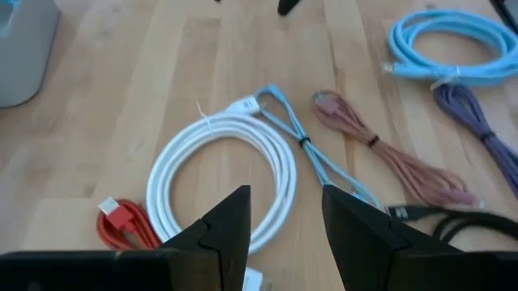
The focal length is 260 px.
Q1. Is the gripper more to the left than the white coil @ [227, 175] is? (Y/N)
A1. N

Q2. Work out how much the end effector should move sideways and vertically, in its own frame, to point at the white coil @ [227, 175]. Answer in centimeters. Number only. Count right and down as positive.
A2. -4.2, 5.2

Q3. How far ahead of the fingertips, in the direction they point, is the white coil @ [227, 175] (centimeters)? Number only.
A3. 12.6

